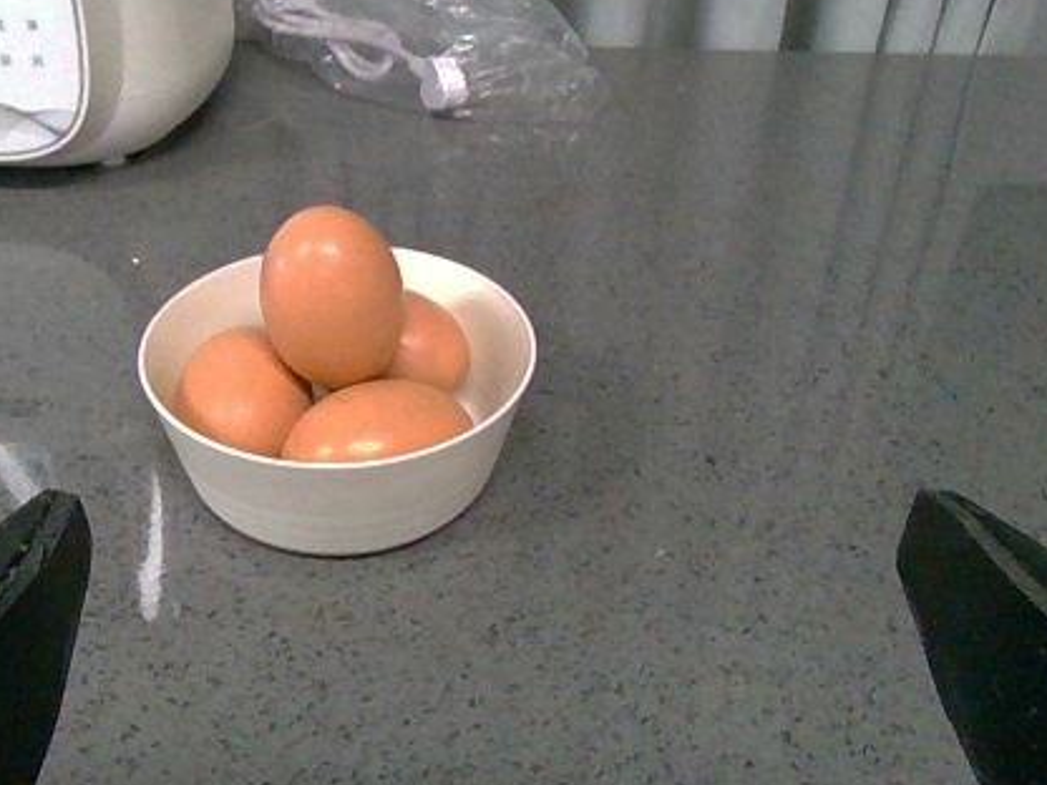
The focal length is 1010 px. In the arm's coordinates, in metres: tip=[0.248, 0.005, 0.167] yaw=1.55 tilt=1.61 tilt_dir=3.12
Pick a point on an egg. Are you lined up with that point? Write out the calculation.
Egg: at (328, 275)
Going straight down, the gripper lands: below the picture
Error right in the picture ≈ -0.028 m
Error up in the picture ≈ 0.174 m
Picture right, in the arm's axes = (cos(yaw), sin(yaw)) = (cos(1.55), sin(1.55)) = (0.021, 1.000)
Picture up, in the arm's axes = (-sin(yaw), cos(yaw)) = (-1.000, 0.021)
Move = error right × picture right + error up × picture up = -0.028 × (0.021, 1.000) + 0.174 × (-1.000, 0.021) = (-0.175, -0.024) m
Goal = tip + move = (0.248, 0.005) + (-0.175, -0.024) = (0.073, -0.019) m
Length of the move = √((-0.175)² + (-0.024)²) = 0.177 m
Lined up (within 0.02 m)? 0.177 ≥ 0.02, so no
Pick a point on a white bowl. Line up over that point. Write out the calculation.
White bowl: at (295, 506)
Going straight down, the gripper lands: below the picture
Error right in the picture ≈ -0.037 m
Error up in the picture ≈ 0.134 m
Picture right, in the arm's axes = (cos(yaw), sin(yaw)) = (cos(1.55), sin(1.55)) = (0.021, 1.000)
Picture up, in the arm's axes = (-sin(yaw), cos(yaw)) = (-1.000, 0.021)
Move = error right × picture right + error up × picture up = -0.037 × (0.021, 1.000) + 0.134 × (-1.000, 0.021) = (-0.135, -0.034) m
Goal = tip + move = (0.248, 0.005) + (-0.135, -0.034) = (0.113, -0.029) m
Length of the move = √((-0.135)² + (-0.034)²) = 0.139 m
Lined up already (within 0.02 m)? 0.139 ≥ 0.02, so no
